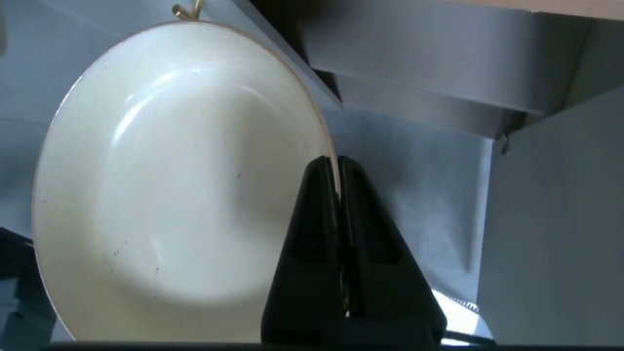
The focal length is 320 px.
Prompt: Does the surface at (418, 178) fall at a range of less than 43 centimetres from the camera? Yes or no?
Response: No.

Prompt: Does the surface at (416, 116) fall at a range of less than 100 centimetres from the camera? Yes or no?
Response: Yes.

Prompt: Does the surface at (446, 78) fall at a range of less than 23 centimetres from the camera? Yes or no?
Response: No.

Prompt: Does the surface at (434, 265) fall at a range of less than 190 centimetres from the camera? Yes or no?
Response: Yes.

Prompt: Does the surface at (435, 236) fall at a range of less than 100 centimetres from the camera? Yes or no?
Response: Yes.

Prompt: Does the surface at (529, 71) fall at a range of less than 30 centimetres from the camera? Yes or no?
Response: No.

